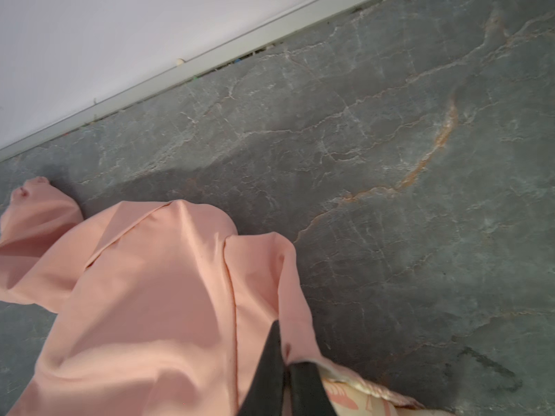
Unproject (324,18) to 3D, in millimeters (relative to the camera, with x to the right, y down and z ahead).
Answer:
(44, -168, 214)

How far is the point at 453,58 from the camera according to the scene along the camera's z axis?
17.7 centimetres

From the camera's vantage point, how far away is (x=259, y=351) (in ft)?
0.251

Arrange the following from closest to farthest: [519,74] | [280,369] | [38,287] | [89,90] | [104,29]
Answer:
1. [280,369]
2. [519,74]
3. [104,29]
4. [38,287]
5. [89,90]

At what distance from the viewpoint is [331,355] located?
0.705ft

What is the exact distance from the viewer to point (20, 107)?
0.336 metres

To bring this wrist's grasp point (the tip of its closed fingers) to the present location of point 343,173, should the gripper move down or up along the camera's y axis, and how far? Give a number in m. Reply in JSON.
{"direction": "up", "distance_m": 0.077}

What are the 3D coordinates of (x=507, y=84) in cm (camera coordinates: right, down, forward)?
(17.2, -8.6, 16.5)

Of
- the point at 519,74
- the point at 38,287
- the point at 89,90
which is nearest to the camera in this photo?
the point at 519,74

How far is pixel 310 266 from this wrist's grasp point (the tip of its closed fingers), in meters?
0.127

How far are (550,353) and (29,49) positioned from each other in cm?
51.6

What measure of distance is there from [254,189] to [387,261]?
0.453 feet

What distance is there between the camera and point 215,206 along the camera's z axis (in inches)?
10.04

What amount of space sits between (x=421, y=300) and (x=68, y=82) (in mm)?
452

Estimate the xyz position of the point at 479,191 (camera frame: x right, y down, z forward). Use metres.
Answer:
(0.155, -0.012, 0.173)

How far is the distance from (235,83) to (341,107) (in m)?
0.116

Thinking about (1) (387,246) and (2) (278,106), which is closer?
(1) (387,246)

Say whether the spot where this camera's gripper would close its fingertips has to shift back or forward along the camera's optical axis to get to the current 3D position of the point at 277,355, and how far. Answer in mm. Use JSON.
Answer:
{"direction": "back", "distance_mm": 21}

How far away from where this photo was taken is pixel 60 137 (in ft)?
1.151

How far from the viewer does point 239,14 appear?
23.3cm

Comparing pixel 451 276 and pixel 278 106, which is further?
pixel 278 106

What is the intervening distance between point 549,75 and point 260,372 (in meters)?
0.255

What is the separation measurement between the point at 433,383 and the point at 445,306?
5.9 centimetres

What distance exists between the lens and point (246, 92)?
0.791 ft

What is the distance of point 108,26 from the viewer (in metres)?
0.228

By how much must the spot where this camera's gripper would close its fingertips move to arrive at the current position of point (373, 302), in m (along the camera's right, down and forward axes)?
(0.081, 0.029, 0.105)

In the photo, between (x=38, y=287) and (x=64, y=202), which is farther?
(x=64, y=202)
